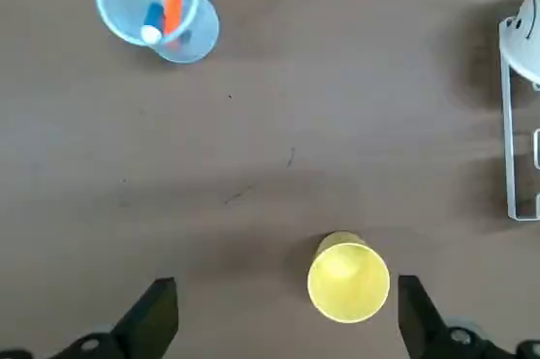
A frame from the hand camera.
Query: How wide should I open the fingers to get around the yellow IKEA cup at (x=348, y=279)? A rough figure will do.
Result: The span of the yellow IKEA cup at (x=348, y=279) from edge to edge is 8 centimeters.
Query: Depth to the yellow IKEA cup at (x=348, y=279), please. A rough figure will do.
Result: The z-distance from the camera to the yellow IKEA cup at (x=348, y=279) is 40 centimeters.
